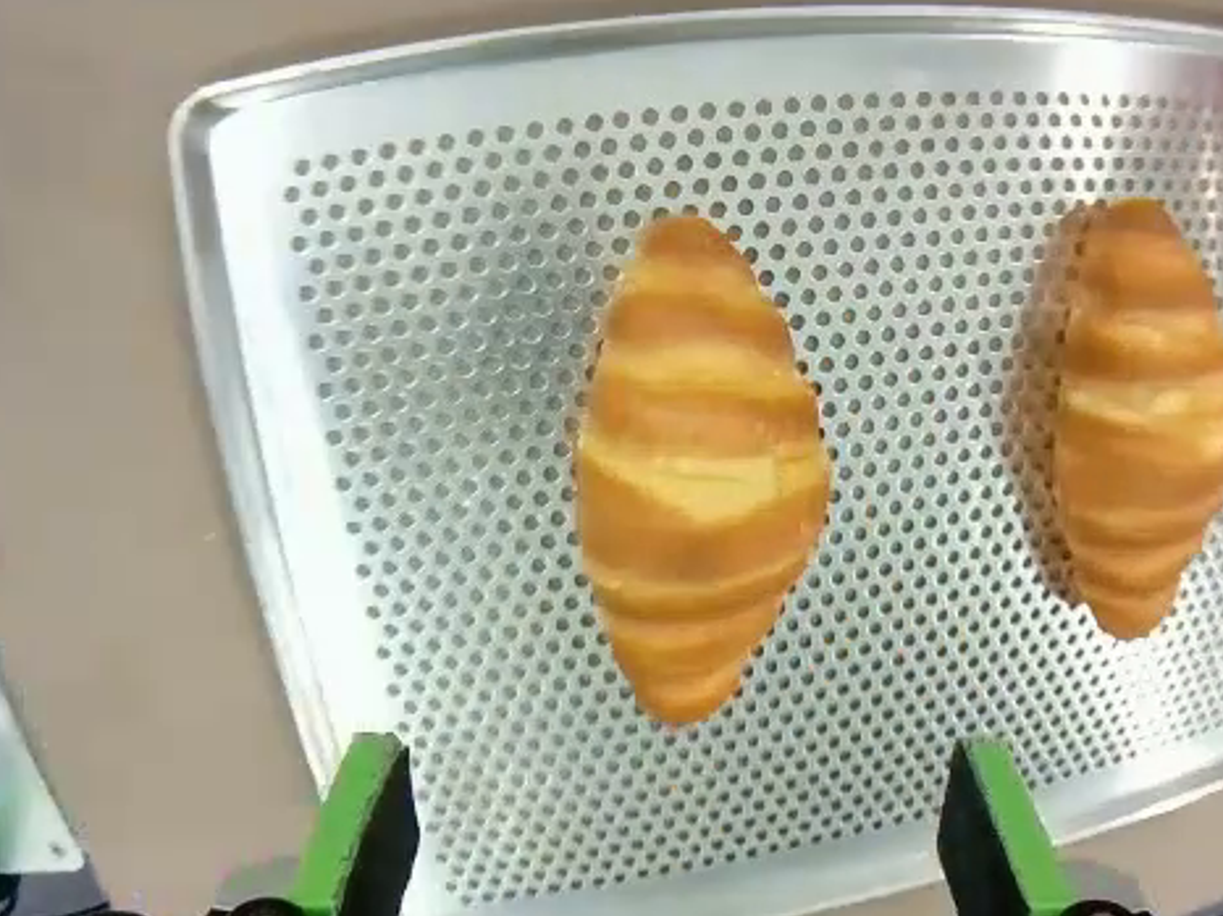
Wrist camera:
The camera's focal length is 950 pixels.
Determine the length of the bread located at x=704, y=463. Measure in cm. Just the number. 14
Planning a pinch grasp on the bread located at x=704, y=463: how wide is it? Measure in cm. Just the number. 7
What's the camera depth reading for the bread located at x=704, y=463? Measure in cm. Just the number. 23
